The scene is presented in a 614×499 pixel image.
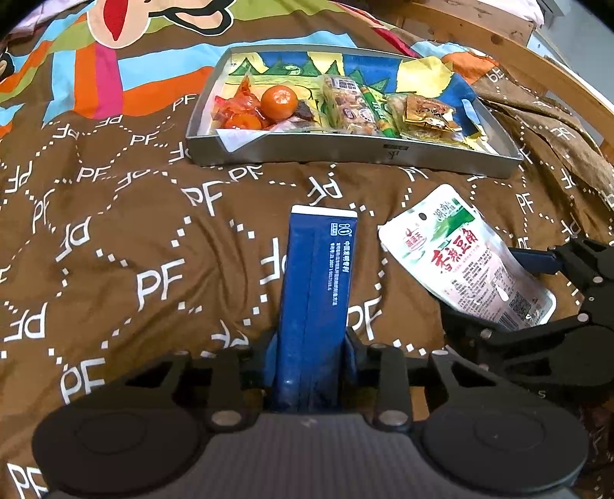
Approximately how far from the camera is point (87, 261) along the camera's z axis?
0.136 metres

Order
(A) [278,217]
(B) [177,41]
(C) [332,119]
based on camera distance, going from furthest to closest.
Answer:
(B) [177,41] > (C) [332,119] > (A) [278,217]

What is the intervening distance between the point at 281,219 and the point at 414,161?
151 millimetres

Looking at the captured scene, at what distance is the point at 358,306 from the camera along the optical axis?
17.2 cm

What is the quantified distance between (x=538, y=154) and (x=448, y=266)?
23.3cm

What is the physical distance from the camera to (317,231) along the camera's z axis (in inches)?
5.51

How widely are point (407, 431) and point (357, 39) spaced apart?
55.0cm

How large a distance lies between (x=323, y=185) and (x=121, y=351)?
0.182 m

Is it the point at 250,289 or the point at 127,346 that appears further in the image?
the point at 250,289

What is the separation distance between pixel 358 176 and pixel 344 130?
0.047 m

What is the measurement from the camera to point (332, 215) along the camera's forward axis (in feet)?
0.460

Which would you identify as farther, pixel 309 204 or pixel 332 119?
pixel 332 119

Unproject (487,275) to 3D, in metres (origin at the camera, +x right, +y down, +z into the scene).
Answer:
(0.139, 0.007, 0.193)

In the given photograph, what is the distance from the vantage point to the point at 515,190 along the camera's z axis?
0.255m

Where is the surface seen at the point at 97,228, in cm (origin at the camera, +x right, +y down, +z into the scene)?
(-13.5, -2.4, 14.2)

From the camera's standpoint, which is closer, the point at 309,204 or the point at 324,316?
the point at 324,316

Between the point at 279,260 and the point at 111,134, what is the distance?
25.6 centimetres

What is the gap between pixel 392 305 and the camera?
177 mm

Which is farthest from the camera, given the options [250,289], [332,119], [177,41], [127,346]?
[177,41]

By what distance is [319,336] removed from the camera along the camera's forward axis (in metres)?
0.137

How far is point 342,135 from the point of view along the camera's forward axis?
22.1 centimetres

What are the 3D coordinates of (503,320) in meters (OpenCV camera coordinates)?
(0.146, 0.041, 0.178)
